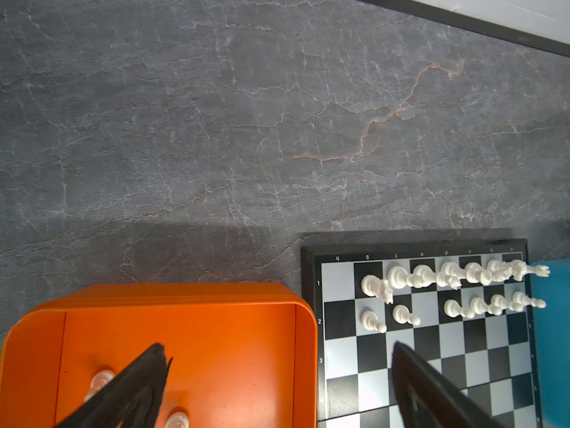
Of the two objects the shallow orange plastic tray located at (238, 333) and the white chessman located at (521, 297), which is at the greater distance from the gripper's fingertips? the white chessman
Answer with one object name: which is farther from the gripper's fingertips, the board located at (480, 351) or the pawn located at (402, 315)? the board
